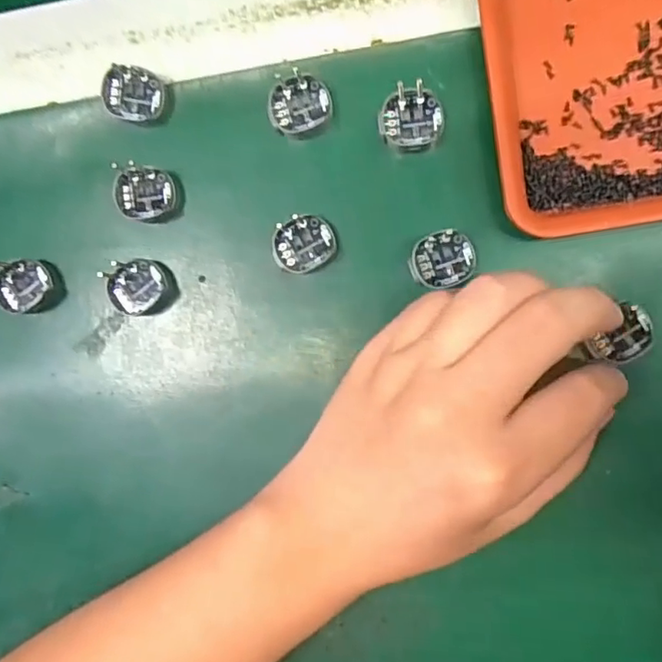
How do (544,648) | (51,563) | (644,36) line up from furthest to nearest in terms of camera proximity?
(51,563) > (544,648) > (644,36)

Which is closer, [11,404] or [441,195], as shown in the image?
[441,195]

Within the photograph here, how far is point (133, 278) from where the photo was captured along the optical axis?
0.28 m

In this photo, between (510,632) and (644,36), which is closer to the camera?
(644,36)

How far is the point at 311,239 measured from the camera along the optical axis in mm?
269

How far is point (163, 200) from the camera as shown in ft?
0.91

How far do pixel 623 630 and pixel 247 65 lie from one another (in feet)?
1.05

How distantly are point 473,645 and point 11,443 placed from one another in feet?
0.82

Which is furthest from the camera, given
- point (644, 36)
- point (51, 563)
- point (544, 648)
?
point (51, 563)

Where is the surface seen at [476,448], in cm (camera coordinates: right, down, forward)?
(4.7, 3.7, 18.9)

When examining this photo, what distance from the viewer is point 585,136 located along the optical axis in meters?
0.26

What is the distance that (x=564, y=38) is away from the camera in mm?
258

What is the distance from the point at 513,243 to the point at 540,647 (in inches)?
7.52

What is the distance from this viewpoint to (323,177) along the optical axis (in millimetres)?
281

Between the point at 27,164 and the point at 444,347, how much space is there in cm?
23.5

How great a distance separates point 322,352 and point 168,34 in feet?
0.55

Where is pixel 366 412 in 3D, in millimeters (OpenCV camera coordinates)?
(13, 30, 217)

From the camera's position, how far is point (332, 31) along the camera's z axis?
0.27 metres

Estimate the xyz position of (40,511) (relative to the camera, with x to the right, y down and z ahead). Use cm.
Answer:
(-15.4, 9.6, 31.2)

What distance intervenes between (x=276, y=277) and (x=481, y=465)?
0.14 meters

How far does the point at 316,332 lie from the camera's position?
0.918ft

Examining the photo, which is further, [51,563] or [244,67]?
[51,563]

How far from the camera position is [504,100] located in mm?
249
